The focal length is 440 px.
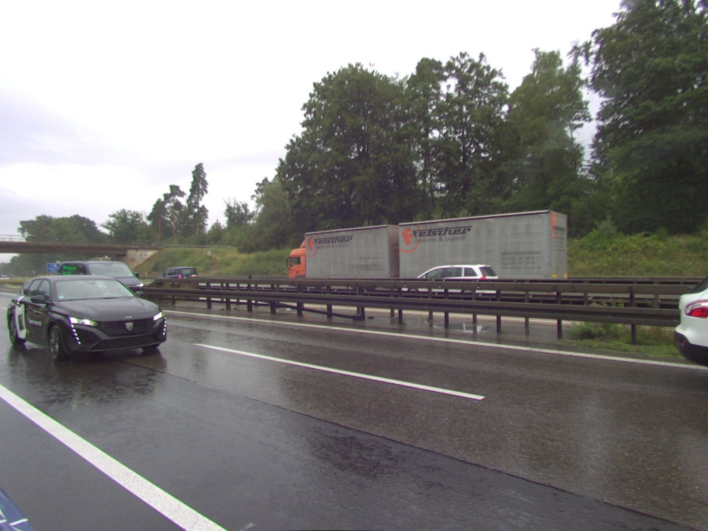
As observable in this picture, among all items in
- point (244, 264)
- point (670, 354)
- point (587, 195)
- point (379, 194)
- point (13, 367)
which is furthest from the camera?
point (244, 264)

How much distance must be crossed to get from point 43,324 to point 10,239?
7563 centimetres

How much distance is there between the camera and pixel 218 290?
20.1 m

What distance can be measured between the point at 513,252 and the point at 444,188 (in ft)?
127

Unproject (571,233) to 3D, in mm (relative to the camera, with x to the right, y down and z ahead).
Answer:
(9618, -1358, 20031)

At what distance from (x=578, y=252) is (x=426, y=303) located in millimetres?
11942

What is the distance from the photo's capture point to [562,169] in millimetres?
43316

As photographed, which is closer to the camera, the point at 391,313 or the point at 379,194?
the point at 391,313

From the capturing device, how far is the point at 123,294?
898 centimetres

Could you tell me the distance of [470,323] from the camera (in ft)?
39.0

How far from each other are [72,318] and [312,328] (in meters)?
5.48

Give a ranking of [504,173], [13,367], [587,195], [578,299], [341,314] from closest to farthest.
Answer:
[13,367]
[578,299]
[341,314]
[587,195]
[504,173]

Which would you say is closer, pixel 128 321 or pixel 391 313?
pixel 128 321

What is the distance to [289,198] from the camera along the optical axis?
72.1m

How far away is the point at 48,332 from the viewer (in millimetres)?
7311

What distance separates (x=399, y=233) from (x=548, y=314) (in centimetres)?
1703

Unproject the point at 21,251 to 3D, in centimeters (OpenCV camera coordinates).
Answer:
(-5332, -216, 6834)

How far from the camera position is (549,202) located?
44878mm

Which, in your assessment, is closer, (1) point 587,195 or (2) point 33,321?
(2) point 33,321

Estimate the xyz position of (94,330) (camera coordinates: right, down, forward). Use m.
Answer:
(-4.41, 1.07, 7.29)

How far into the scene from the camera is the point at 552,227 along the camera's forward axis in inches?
810

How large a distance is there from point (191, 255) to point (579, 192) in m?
60.0

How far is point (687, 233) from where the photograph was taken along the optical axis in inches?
1491
